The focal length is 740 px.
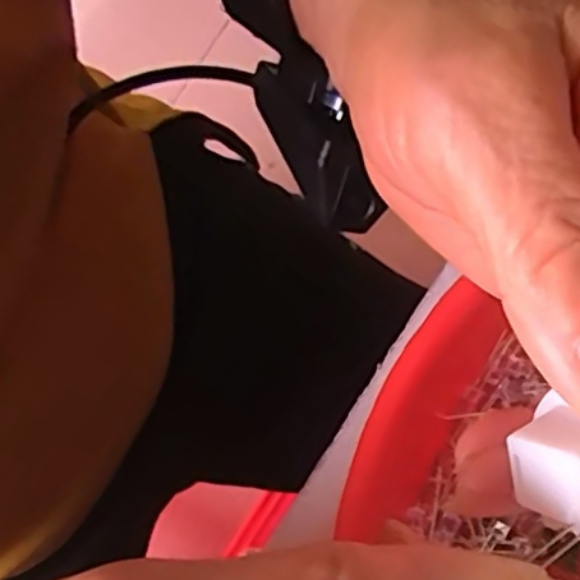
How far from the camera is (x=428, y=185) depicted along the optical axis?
132mm

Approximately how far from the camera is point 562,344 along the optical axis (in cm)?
11.1

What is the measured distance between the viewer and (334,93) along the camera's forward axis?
23.7 cm

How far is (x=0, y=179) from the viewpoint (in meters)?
0.271

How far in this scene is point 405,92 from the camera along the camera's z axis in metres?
0.128

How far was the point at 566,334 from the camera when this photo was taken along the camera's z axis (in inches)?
4.32

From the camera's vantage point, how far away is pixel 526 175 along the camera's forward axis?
11.3 cm

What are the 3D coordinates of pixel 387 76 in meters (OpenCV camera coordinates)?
(0.017, -0.035, 0.133)

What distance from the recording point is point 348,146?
0.240 m

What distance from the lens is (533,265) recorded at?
0.363ft
